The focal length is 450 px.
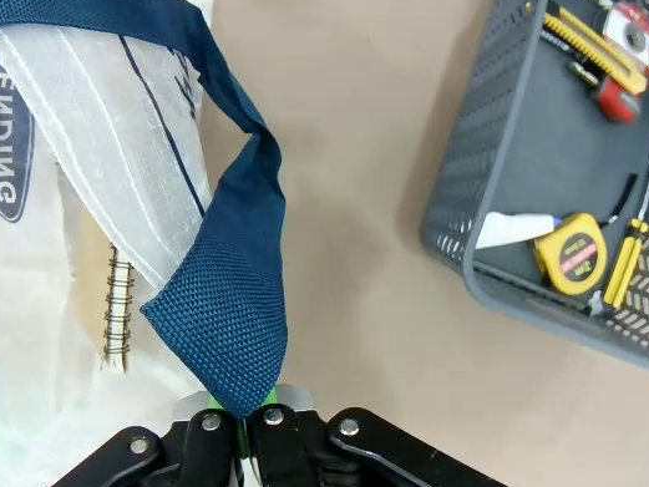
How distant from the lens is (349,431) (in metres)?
0.099

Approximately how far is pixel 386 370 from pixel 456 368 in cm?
5.8

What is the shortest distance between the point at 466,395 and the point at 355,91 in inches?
10.22

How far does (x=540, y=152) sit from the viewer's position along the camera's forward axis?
328 mm

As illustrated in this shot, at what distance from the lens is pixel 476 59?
322mm

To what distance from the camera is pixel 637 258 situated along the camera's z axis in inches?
12.63

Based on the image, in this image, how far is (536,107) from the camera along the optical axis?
32.5cm

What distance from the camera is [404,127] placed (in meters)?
0.333

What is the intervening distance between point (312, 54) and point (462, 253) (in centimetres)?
20.5

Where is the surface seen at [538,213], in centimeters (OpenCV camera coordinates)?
(16.9, -2.5, 33.2)

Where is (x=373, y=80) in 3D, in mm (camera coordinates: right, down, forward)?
(37, -124, 330)

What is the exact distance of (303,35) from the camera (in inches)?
12.93

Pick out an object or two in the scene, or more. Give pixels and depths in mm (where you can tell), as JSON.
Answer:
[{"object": "navy handle strap", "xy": [221, 253]}, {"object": "yellow tape measure", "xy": [568, 255], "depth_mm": 316}, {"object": "spiral notebook", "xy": [121, 314]}]

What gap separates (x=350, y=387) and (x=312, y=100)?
22.9 cm

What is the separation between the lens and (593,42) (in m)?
0.294
